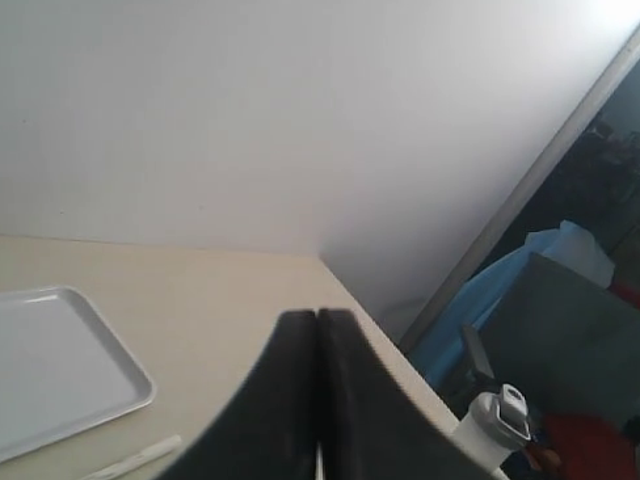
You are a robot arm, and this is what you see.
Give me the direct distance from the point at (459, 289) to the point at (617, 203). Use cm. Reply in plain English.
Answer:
The estimated distance from the point at (617, 203) to the point at (459, 289) is 140.3 cm.
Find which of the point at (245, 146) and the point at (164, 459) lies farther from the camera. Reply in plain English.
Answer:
Of the point at (245, 146) and the point at (164, 459), the one sitting further away is the point at (245, 146).
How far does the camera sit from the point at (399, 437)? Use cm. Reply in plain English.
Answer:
The depth of the point at (399, 437) is 7.8 cm.
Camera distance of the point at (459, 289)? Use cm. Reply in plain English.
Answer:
The point at (459, 289) appears at a camera distance of 166.6 cm.
